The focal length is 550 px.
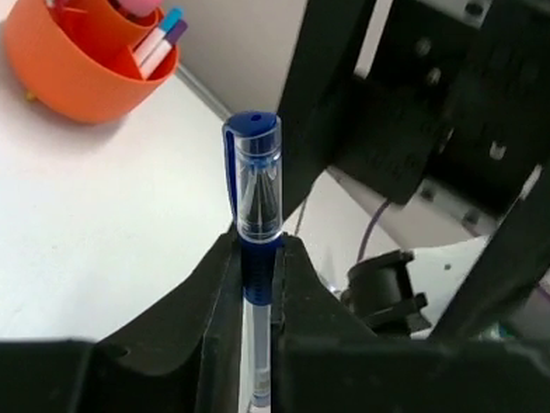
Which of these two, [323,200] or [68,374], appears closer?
[68,374]

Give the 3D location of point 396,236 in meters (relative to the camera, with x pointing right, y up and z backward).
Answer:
(0.202, -0.049, -0.918)

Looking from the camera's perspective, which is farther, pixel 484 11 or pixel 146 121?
pixel 146 121

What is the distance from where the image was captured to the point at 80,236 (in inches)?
19.31

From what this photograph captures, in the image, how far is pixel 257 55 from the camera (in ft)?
2.502

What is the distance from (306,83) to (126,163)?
1.370 ft

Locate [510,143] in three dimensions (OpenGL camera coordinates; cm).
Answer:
(8.2, 2.2, -19.0)

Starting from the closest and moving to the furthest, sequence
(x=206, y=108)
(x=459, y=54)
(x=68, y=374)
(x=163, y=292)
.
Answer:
(x=68, y=374), (x=459, y=54), (x=163, y=292), (x=206, y=108)

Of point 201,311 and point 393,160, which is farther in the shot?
point 393,160

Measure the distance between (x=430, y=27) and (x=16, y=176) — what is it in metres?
0.395

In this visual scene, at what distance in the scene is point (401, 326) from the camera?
520mm

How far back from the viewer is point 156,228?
561mm

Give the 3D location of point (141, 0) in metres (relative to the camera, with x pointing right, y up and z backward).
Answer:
(-0.118, 0.181, -0.476)

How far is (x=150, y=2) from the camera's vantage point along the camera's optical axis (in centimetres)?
47.8

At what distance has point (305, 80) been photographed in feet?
0.618

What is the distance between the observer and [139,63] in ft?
1.727

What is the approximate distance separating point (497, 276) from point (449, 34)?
0.084 metres

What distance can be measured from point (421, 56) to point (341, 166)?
6.0 cm

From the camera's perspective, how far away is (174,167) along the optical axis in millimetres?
622

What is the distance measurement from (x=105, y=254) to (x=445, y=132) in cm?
37.6

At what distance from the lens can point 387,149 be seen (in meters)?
0.220

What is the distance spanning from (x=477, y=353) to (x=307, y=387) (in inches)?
0.42

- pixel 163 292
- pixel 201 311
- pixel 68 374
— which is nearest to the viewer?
pixel 68 374
